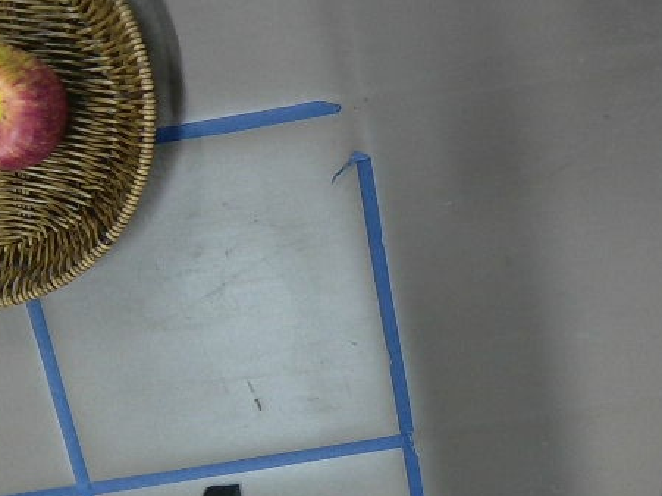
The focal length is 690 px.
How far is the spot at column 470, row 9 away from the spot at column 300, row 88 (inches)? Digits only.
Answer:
4.6
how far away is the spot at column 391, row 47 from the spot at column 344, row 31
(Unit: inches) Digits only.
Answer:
1.2
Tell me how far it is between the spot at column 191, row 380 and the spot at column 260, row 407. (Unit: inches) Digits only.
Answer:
2.0
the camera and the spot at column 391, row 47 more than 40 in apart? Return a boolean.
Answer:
False
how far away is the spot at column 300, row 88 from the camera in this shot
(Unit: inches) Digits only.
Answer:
17.4
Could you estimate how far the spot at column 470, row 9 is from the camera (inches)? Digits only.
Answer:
16.8
